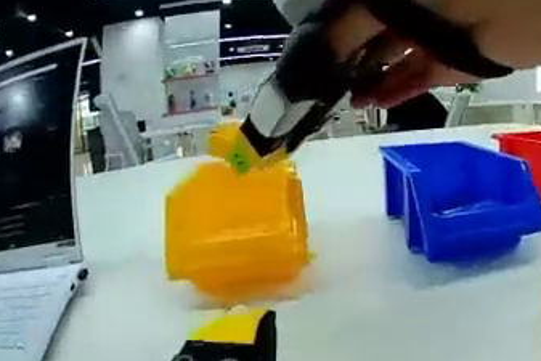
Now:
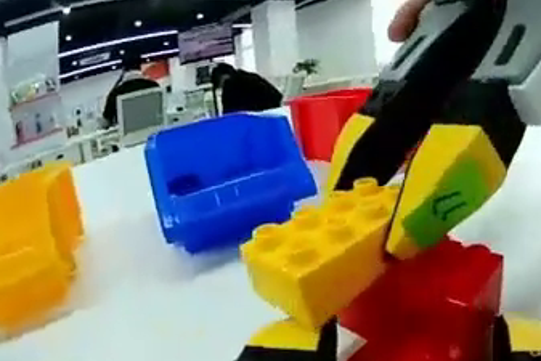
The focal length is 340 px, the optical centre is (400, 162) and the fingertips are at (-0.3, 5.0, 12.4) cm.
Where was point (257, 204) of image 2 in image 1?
[504, 232]
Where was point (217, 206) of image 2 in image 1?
[469, 228]
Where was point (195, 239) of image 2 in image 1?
[447, 253]
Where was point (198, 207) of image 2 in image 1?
[453, 227]
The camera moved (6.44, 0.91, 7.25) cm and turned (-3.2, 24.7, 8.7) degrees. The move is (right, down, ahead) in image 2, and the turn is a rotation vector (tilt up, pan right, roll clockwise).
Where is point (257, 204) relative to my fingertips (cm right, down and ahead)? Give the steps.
Match in image 1: (504, 232)
Lens distortion: too large to triangulate
Depth ≈ 20.8 cm
Right of the camera ≈ -9.4 cm
Down from the camera ≈ 2.8 cm
Offset = (right, down, depth) - fingertips = (-9.4, 2.8, 20.8) - (-0.3, 5.0, 12.4) = (-9.1, -2.2, 8.4) cm
Is that point where the fingertips would close? no
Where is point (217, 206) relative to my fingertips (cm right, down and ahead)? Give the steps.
Match in image 1: (469, 228)
Lens distortion: too large to triangulate
Depth ≈ 19.2 cm
Right of the camera ≈ -11.6 cm
Down from the camera ≈ 2.8 cm
Offset = (right, down, depth) - fingertips = (-11.6, 2.8, 19.2) - (-0.3, 5.0, 12.4) = (-11.3, -2.2, 6.8) cm
Is that point where the fingertips would close? no
